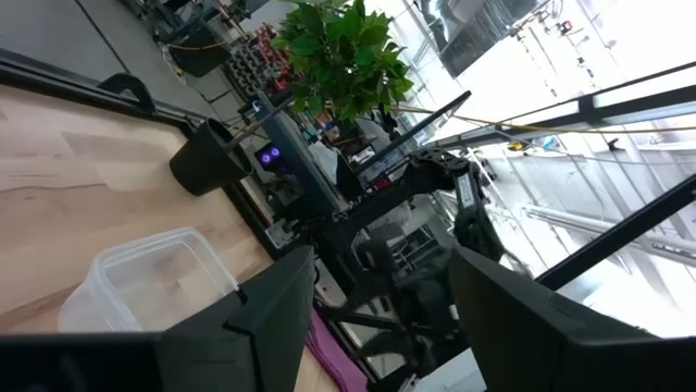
sensor-to-point (265, 358) distance (centimetres) = 6.3
camera range to the tupperware at (152, 277) (centimetres) = 35.9
measured distance the tupperware at (152, 277) to point (46, 41) (centimetres) = 227.6
point (153, 26) depth (from camera) (centimetres) = 342.4
point (46, 41) minus point (502, 311) depth (centimetres) = 179.5
